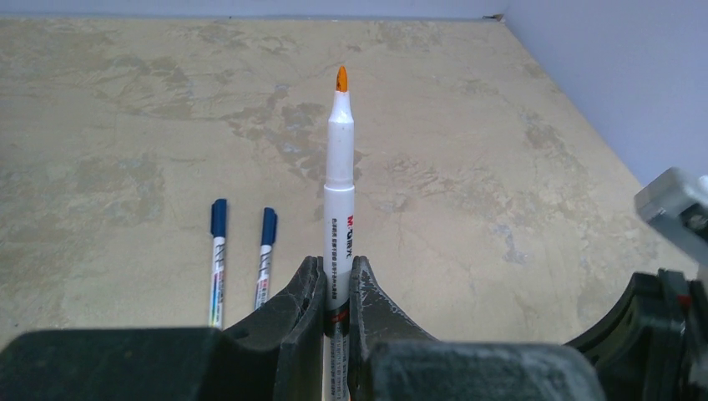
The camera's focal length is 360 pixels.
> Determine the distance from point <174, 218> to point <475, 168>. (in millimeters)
383 mm
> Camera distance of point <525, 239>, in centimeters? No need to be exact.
47 cm
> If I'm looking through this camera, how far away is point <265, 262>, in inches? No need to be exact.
13 in
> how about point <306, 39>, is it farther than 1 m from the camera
No
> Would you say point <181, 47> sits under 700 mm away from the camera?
Yes
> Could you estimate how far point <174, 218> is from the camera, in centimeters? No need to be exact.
34 cm
